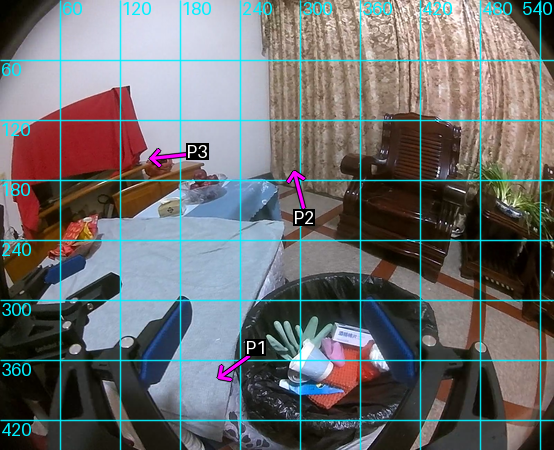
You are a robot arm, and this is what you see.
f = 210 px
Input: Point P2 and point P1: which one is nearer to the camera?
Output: point P1
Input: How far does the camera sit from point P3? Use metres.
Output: 1.66 metres
